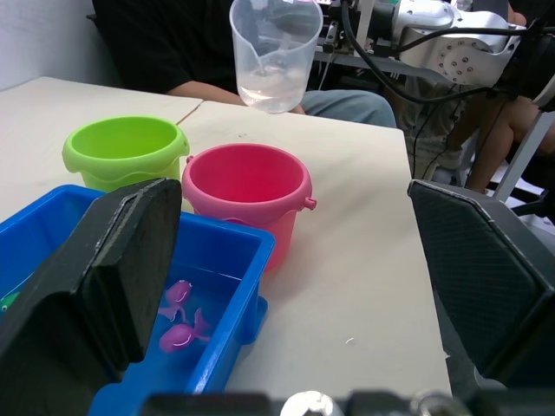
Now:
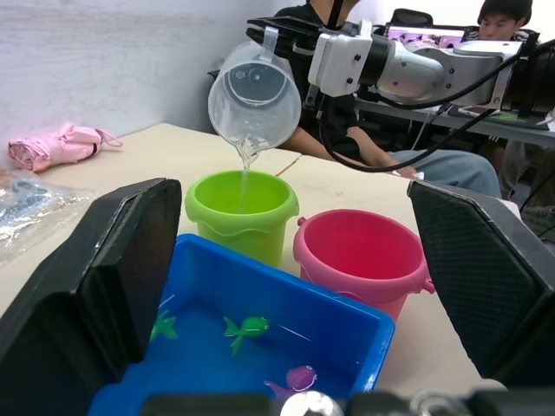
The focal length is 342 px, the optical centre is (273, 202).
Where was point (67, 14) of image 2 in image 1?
out of view
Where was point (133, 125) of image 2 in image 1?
[1, 79]
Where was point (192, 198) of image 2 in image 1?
[69, 148]
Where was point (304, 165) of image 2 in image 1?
[207, 110]
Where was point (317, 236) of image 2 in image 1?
[204, 171]
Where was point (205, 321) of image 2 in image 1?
hidden
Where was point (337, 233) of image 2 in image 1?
[229, 168]
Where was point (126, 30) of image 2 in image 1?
out of view
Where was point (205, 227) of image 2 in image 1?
[88, 176]
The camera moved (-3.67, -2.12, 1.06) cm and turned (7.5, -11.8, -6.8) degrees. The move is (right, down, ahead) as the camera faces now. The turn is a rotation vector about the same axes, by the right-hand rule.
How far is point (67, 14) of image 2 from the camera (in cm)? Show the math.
In image 1: out of view, so can't triangulate
Depth ≈ 62.8 cm
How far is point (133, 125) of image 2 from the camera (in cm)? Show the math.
In image 1: (1, 79)
Lens distortion: small
With the camera's turn undone = (1, 79) rotated by (-7.5, 11.8, 6.8) degrees = (119, 116)
Disparity in x = 119 − 133 = -14 px
Pixels from centre = 119 − 273 = -154 px
Depth = (focal length × move right − pixels from centre × move ahead) ÷ disparity = (342 × (-3.67) − (-154) × 1.06) ÷ (-14) = (-1255.14 − (-163.24)) ÷ (-14) = -1091.9 ÷ (-14) = 78.0 cm
